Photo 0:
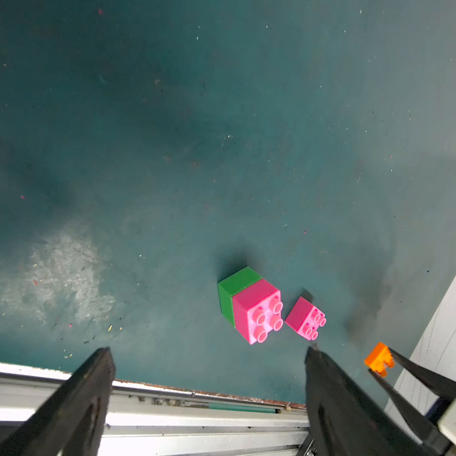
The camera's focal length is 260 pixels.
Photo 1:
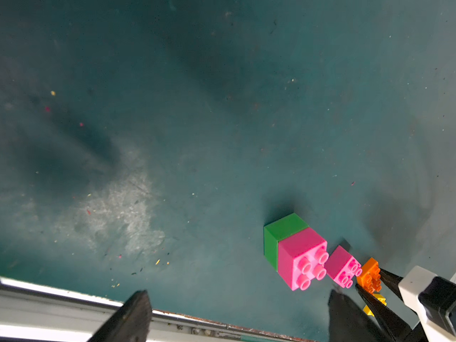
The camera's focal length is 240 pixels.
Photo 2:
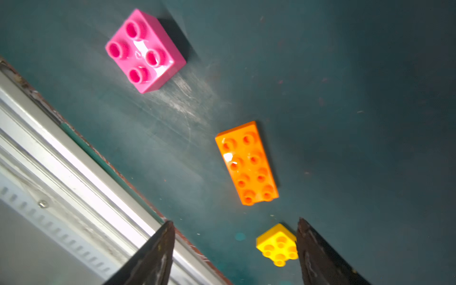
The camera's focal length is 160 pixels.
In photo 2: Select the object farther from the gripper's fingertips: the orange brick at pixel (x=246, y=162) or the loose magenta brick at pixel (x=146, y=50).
loose magenta brick

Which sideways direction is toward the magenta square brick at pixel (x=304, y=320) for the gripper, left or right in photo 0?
right

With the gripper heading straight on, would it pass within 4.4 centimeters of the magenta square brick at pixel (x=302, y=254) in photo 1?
Nope

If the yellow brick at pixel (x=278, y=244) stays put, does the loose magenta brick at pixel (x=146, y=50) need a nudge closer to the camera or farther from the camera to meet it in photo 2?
farther

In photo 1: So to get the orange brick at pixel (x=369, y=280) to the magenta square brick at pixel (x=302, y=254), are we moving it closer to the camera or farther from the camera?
closer

